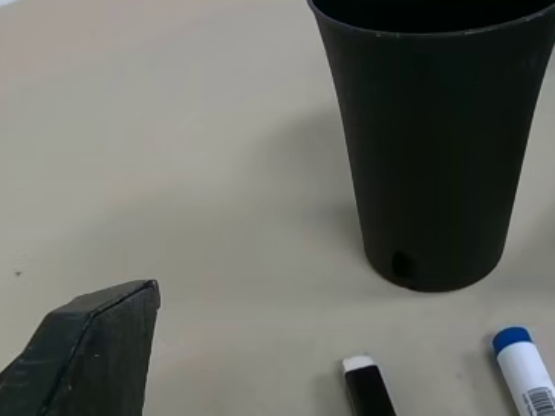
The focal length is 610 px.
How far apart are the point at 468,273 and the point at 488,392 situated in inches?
1.96

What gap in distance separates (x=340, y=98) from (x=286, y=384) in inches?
4.10

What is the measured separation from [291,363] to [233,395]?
2.4 centimetres

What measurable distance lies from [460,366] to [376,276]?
55mm

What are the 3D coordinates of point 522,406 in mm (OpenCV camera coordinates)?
(80, 65, 192)

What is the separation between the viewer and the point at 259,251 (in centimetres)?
27.2

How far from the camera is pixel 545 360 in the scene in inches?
8.13

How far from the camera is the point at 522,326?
21.9 centimetres

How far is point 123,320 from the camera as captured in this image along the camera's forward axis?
0.278ft

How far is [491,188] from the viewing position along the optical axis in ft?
0.696

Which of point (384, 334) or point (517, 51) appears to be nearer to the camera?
point (517, 51)

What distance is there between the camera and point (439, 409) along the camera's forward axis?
0.201 meters

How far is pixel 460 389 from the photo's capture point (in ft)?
0.673

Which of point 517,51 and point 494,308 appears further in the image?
point 494,308

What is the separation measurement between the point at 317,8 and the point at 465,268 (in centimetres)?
11.5

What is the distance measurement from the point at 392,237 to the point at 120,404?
167 millimetres

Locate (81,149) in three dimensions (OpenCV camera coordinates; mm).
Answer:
(-115, -34, 360)

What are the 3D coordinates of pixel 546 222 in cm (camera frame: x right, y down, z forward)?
(11.6, 0.6, 25.5)

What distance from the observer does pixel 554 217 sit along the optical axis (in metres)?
0.257

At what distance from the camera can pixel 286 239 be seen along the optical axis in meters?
0.275
